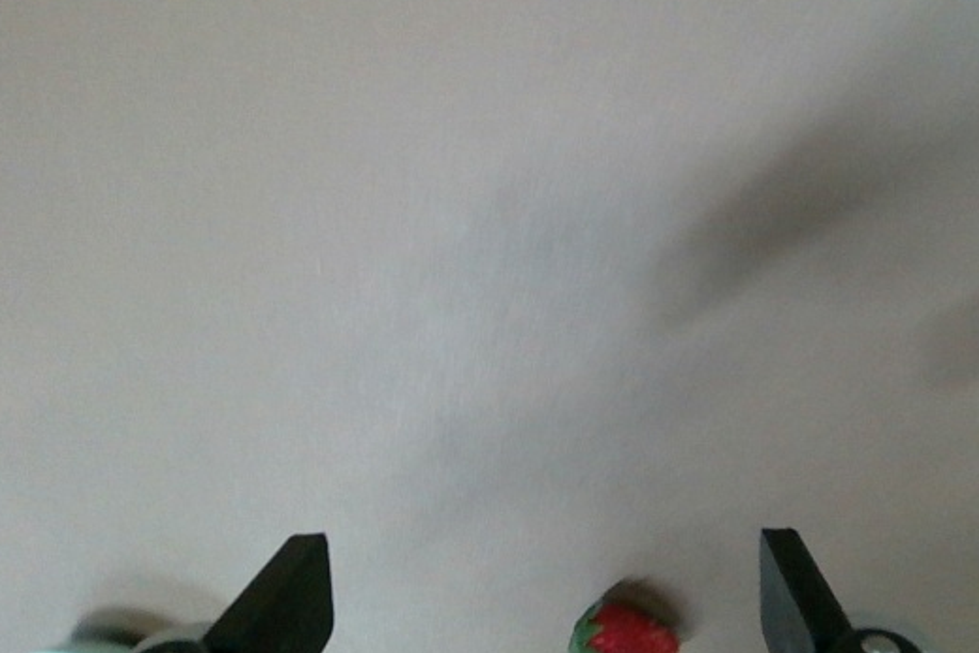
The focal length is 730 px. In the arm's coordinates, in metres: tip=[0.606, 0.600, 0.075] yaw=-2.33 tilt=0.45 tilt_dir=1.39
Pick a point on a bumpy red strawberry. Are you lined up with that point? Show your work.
Bumpy red strawberry: at (620, 648)
Going straight down, the gripper lands at: (644, 391)
Offset right in the picture ≈ -0.001 m
Offset up in the picture ≈ -0.091 m
Picture right, in the arm's axes = (cos(yaw), sin(yaw)) = (cos(-2.33), sin(-2.33)) = (-0.688, -0.725)
Picture up, in the arm's axes = (-sin(yaw), cos(yaw)) = (0.725, -0.688)
Move = offset right × picture right + offset up × picture up = -0.001 × (-0.688, -0.725) + (-0.091) × (0.725, -0.688) = (-0.065, 0.063) m
Goal = tip + move = (0.606, 0.600) + (-0.065, 0.063) = (0.541, 0.663) m
Length of the move = √((-0.065)² + 0.063²) = 0.091 m
Lined up (within 0.02 m)? 0.091 ≥ 0.02, so no
